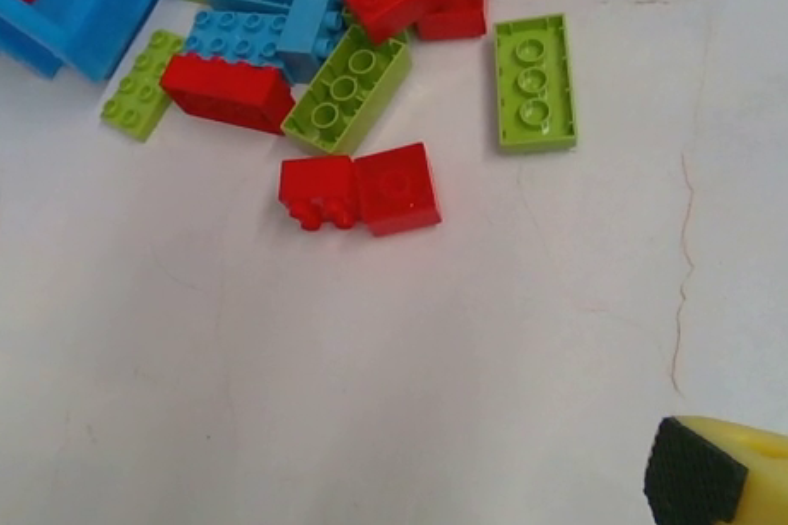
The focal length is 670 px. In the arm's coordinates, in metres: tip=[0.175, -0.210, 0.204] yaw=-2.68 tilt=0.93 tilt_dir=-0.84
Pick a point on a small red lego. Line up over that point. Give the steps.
Small red lego: at (399, 202)
Going straight down, the gripper lands at: (477, 490)
Gap right in the image ≈ -0.017 m
Gap up in the image ≈ 0.111 m
Image right, in the arm's axes = (cos(yaw), sin(yaw)) = (cos(-2.68), sin(-2.68)) = (-0.895, -0.445)
Image up, in the arm's axes = (-sin(yaw), cos(yaw)) = (0.445, -0.895)
Move = gap right · image right + gap up · image up = -0.017 · (-0.895, -0.445) + 0.111 · (0.445, -0.895) = (0.065, -0.092) m
Target = tip + move = (0.175, -0.210) + (0.065, -0.092) = (0.240, -0.302) m
Length of the move = √(0.065² + (-0.092)²) = 0.113 m
Lined up before the move (within 0.02 m)? 0.113 ≥ 0.02, so no
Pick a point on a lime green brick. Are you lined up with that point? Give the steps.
Lime green brick: at (361, 74)
Going straight down, the gripper lands at: (477, 490)
Gap right in the image ≈ -0.030 m
Gap up in the image ≈ 0.180 m
Image right, in the arm's axes = (cos(yaw), sin(yaw)) = (cos(-2.68), sin(-2.68)) = (-0.895, -0.445)
Image up, in the arm's axes = (-sin(yaw), cos(yaw)) = (0.445, -0.895)
Move = gap right · image right + gap up · image up = -0.030 · (-0.895, -0.445) + 0.180 · (0.445, -0.895) = (0.107, -0.148) m
Target = tip + move = (0.175, -0.210) + (0.107, -0.148) = (0.282, -0.358) m
Length of the move = √(0.107² + (-0.148)²) = 0.183 m
Lined up (within 0.02 m)? 0.183 ≥ 0.02, so no
